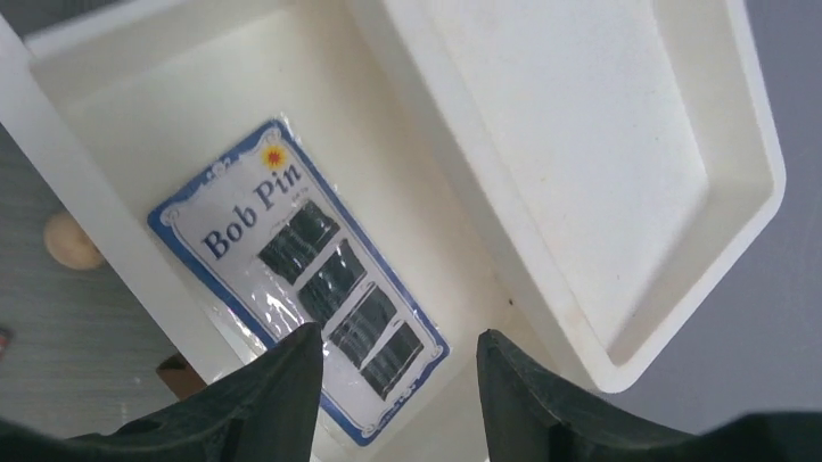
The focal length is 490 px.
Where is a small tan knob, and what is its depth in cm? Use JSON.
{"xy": [71, 247], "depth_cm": 28.8}
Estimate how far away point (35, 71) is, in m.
0.143
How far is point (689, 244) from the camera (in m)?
0.307
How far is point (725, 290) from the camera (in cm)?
42.4
